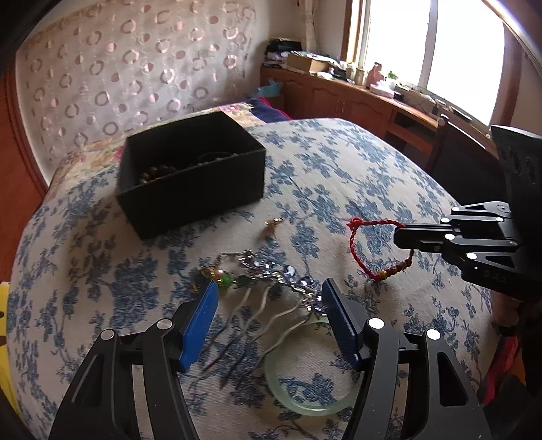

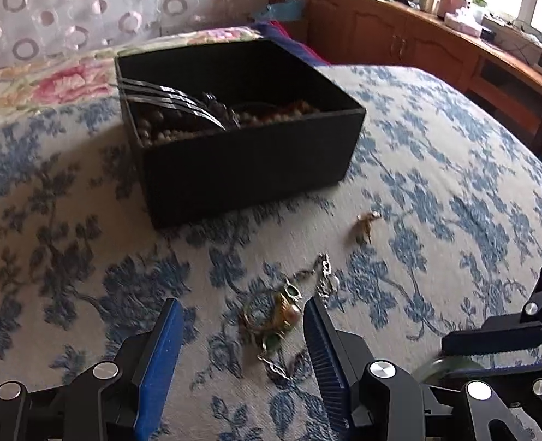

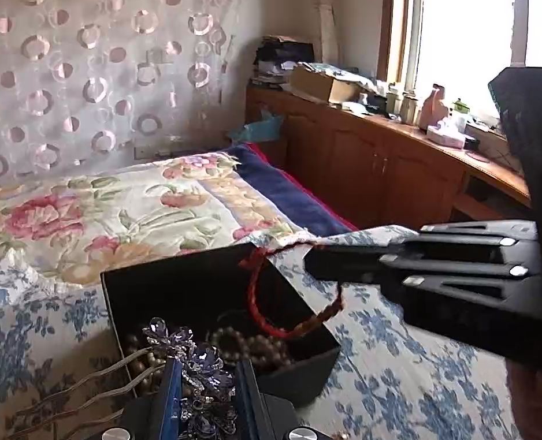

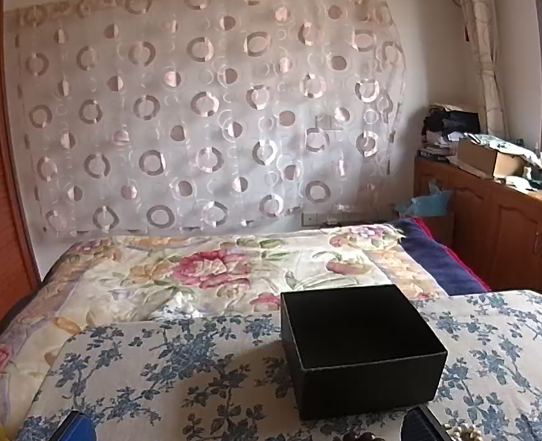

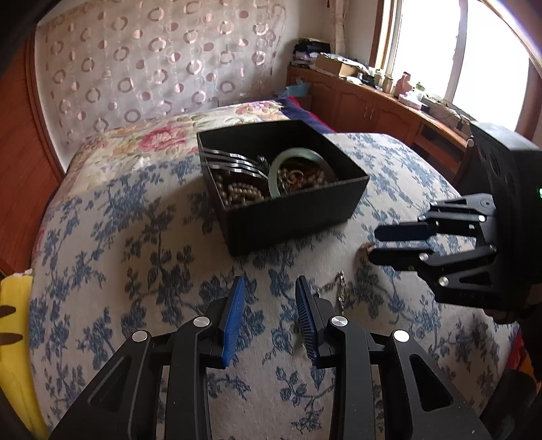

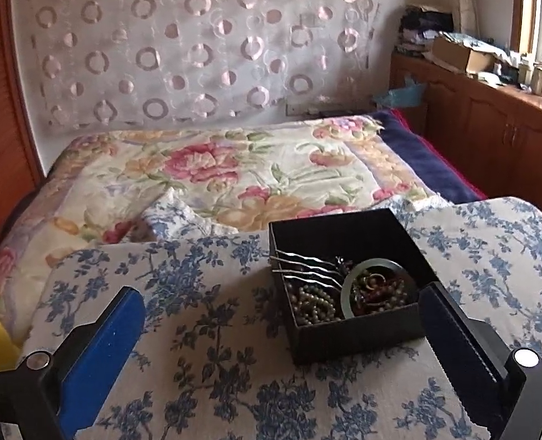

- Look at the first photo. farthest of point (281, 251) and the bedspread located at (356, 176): The bedspread located at (356, 176).
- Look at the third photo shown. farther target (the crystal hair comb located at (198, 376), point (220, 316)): Point (220, 316).
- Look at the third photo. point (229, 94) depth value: 220.6 cm.
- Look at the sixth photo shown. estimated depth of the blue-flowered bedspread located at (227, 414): 23.1 cm.
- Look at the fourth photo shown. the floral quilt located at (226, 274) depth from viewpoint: 124.4 cm.
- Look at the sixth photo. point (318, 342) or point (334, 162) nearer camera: Point (318, 342).
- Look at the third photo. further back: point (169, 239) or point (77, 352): Point (169, 239).
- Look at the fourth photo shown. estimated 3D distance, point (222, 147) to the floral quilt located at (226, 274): 110.6 cm.
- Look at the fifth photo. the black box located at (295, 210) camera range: 15.3 cm.
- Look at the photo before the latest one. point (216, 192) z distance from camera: 14.4 cm.
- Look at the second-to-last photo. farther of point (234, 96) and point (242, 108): Point (234, 96).
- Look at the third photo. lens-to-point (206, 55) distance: 199.6 cm.
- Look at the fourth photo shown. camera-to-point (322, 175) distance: 229.2 cm.
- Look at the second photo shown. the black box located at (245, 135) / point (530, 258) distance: 22.9 cm.
